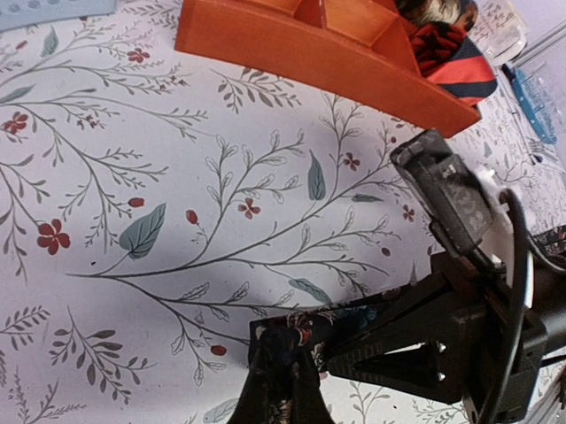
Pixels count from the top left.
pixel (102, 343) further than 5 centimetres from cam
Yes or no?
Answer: yes
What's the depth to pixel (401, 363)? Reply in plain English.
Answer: Along the camera's viewing axis, pixel (401, 363) is 15 centimetres out.
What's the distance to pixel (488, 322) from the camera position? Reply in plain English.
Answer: Pixel (488, 322) appears at a camera distance of 11 centimetres.
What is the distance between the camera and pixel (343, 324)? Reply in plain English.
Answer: Pixel (343, 324) sits 15 centimetres from the camera.
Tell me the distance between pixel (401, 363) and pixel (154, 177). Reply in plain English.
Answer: Measured in 3D, the distance from pixel (401, 363) to pixel (154, 177) is 17 centimetres.
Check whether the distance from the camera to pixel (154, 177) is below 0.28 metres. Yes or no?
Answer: yes
